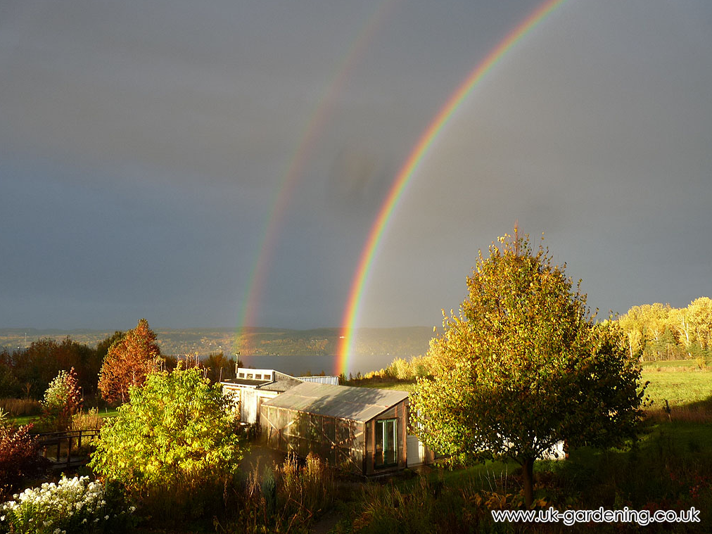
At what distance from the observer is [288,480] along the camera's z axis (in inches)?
567

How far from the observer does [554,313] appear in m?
10.9

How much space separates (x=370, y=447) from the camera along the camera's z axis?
19327 millimetres

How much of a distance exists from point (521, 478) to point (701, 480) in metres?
5.21

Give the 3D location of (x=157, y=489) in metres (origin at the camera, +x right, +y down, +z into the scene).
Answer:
(-5.30, 5.94, 12.75)

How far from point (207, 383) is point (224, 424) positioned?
4.25ft

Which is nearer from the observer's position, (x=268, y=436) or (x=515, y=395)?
(x=515, y=395)

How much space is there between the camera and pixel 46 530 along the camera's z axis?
31.2ft

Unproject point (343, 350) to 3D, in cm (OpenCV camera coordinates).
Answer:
(-173, 1180, 6763)

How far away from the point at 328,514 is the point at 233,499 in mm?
2741

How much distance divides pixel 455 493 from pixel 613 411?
5101mm

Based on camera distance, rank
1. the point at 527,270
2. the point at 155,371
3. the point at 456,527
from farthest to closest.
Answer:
the point at 155,371, the point at 527,270, the point at 456,527

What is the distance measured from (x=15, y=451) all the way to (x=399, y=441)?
13.7 meters

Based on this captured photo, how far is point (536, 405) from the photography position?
10041mm

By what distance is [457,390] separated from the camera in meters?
11.2

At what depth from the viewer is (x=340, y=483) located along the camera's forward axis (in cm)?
1692

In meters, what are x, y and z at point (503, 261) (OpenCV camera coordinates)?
(3.63, -0.13, 11.77)

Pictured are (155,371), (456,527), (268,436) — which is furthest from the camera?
(268,436)

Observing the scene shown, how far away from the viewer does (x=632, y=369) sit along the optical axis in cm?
1146

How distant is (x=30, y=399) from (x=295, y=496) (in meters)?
30.3

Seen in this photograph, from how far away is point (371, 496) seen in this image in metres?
13.5

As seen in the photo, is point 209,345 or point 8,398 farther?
point 209,345

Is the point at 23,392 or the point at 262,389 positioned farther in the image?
the point at 23,392
